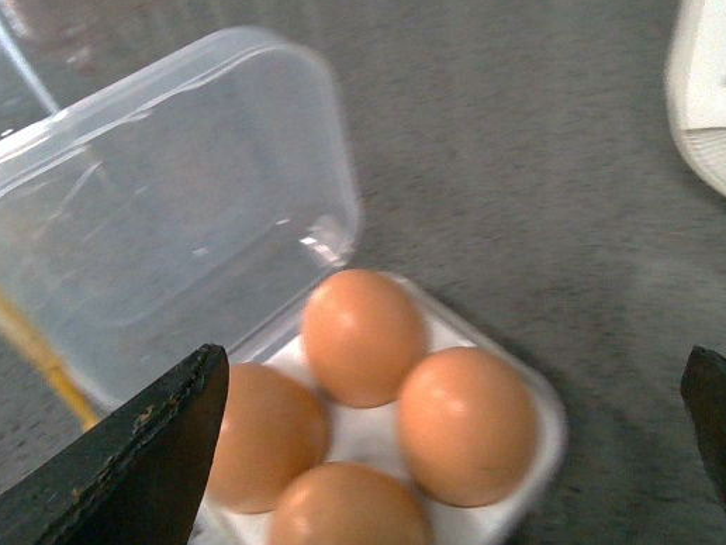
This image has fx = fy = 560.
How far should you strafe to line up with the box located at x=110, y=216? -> Close to 10.3 centimetres left.
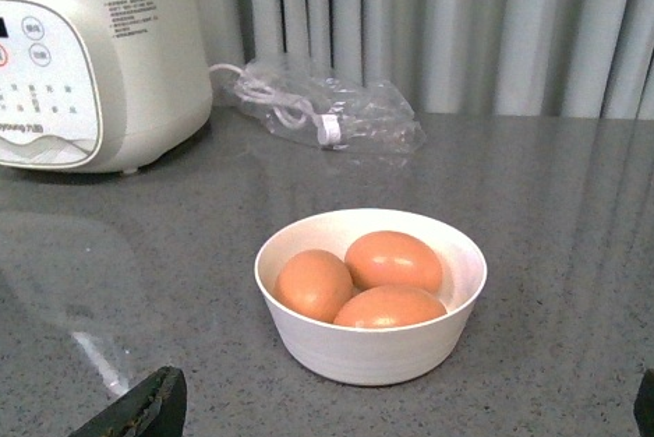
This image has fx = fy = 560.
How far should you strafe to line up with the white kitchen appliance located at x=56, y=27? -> Close to 23.1 centimetres left.
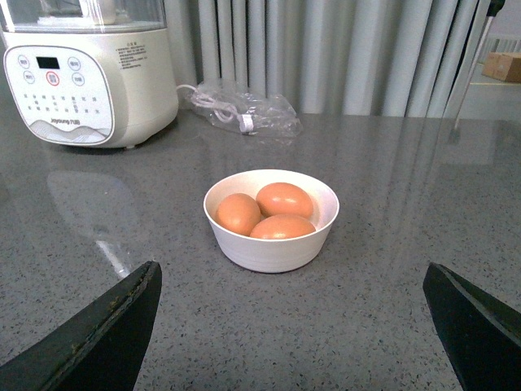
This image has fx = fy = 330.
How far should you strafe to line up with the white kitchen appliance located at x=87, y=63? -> Close to 22.9 centimetres left.
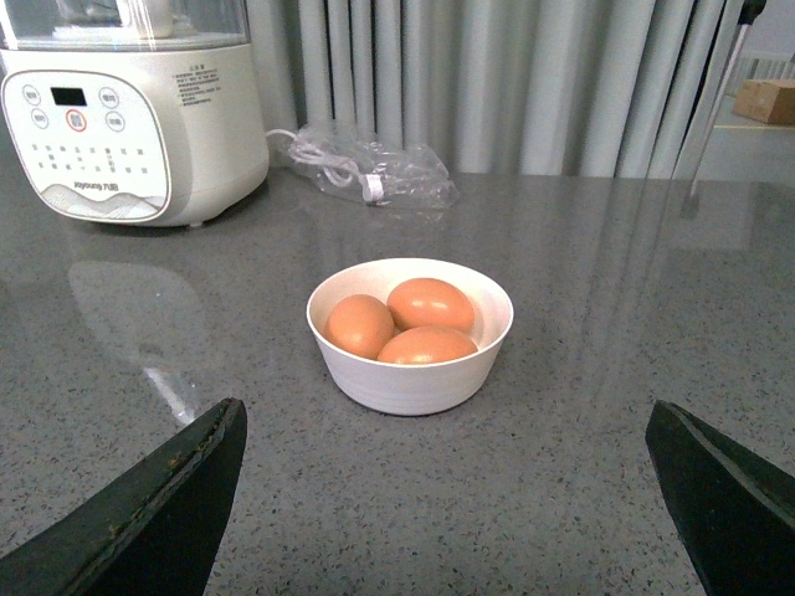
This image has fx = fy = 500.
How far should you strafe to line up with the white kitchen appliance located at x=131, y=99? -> Close to 23.2 centimetres left.
